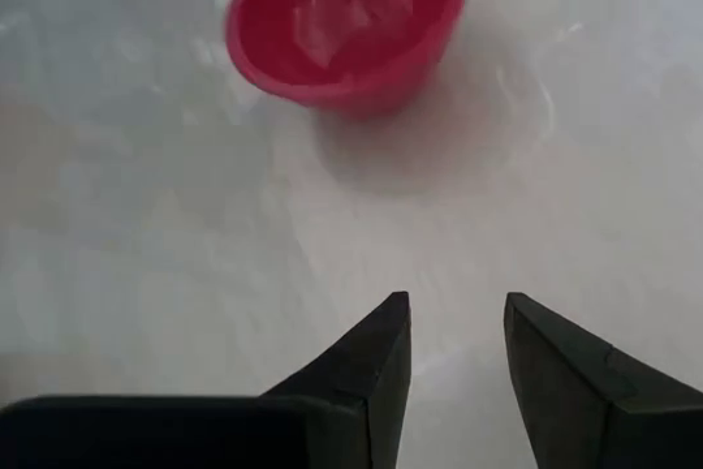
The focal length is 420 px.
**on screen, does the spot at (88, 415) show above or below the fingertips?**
below

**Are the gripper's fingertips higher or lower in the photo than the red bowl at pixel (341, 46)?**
lower

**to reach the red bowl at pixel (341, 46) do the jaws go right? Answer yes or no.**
no

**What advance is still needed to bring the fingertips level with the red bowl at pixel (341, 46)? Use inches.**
6.6in

